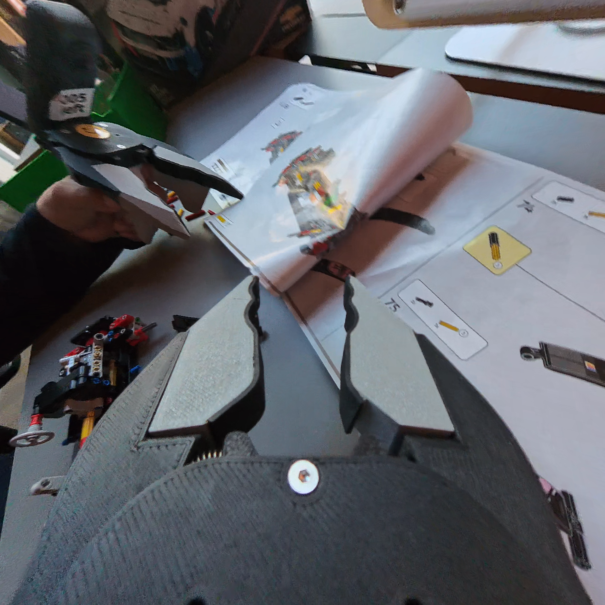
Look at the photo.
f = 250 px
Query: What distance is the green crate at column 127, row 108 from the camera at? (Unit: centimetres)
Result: 42.9 centimetres.
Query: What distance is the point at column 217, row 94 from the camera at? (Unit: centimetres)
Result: 50.9 centimetres.
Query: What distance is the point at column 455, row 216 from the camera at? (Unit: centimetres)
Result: 18.0 centimetres.
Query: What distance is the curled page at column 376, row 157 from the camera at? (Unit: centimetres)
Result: 17.5 centimetres.
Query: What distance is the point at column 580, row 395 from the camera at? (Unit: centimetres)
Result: 11.7 centimetres.
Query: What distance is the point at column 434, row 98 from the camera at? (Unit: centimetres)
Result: 17.4 centimetres.
